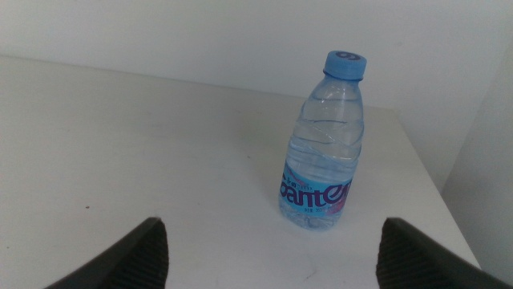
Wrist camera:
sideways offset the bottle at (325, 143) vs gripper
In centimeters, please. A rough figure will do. Close to 5 cm right.
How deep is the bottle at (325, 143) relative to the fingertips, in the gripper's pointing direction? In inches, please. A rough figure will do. Estimated 7 in.
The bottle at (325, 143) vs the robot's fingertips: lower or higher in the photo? In the photo, the bottle at (325, 143) appears higher than the robot's fingertips.
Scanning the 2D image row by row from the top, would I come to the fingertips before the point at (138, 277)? Yes.
